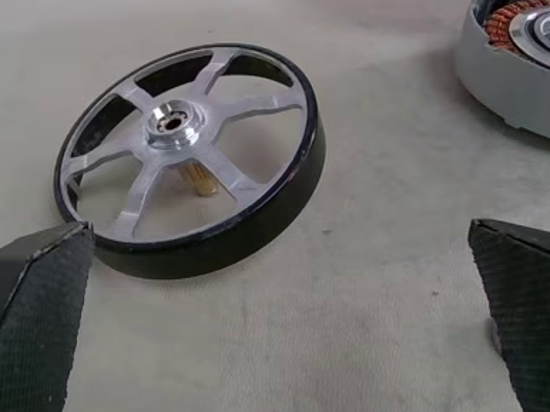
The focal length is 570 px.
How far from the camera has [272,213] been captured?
14.7 centimetres

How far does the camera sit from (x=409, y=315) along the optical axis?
0.16m

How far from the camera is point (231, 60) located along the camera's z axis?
184 mm

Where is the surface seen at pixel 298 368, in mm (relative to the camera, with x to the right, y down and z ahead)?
(6, 42, 147)

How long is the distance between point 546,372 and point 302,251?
9.6 cm

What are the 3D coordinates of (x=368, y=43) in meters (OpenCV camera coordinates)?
(0.043, -0.076, 0.264)

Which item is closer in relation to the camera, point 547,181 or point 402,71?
point 547,181

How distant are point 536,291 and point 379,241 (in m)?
0.09

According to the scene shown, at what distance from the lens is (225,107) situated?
17.3 cm

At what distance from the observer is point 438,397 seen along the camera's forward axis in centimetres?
14.4

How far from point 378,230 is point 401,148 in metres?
0.04

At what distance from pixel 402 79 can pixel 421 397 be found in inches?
5.63

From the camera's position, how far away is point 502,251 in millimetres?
95

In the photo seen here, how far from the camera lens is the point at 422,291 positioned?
6.54 inches

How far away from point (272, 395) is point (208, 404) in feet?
0.05

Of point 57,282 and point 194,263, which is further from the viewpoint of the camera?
point 194,263

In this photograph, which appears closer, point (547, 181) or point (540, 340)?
point (540, 340)

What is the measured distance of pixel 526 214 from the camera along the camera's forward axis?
19.1 centimetres

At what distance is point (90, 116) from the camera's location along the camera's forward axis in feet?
0.60

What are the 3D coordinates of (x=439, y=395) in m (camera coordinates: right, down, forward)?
(0.040, 0.047, 0.145)

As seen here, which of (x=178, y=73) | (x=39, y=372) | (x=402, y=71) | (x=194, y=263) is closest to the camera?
(x=39, y=372)

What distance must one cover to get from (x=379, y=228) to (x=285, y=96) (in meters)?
0.05

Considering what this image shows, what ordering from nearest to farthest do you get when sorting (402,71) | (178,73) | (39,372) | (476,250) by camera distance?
(39,372) → (476,250) → (178,73) → (402,71)
